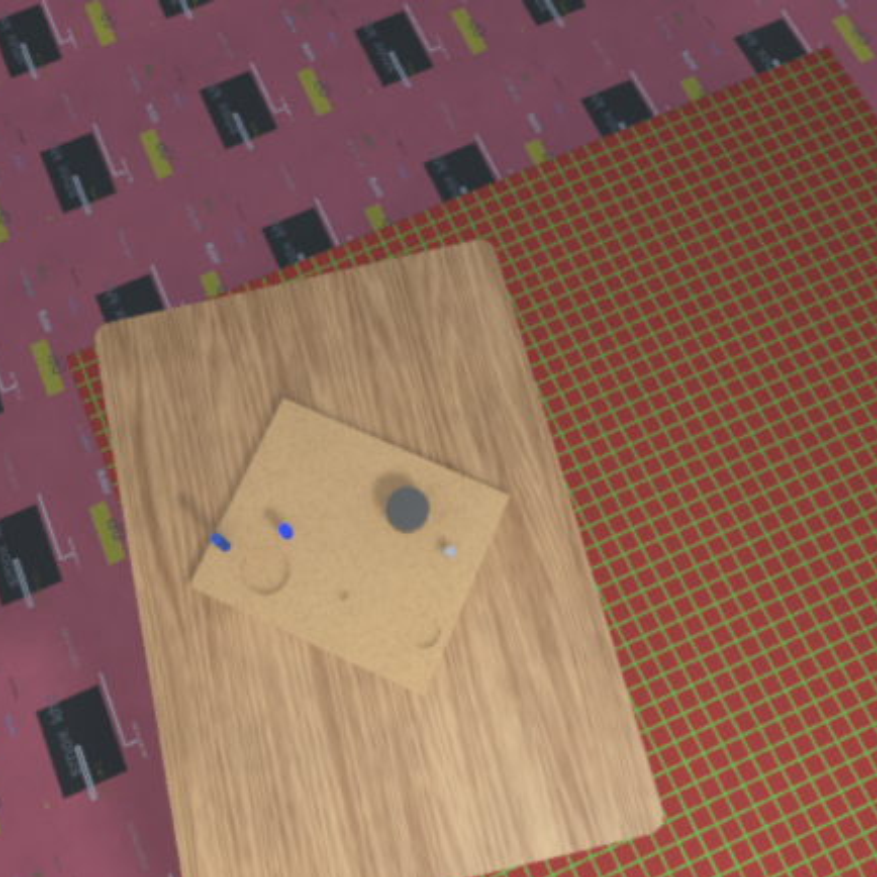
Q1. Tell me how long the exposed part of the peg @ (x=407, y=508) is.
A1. around 0.019 meters

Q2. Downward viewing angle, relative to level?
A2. around 73 deg

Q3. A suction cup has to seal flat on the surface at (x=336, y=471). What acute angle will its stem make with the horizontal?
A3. around 90 deg

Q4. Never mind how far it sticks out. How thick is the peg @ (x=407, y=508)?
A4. around 0.035 meters

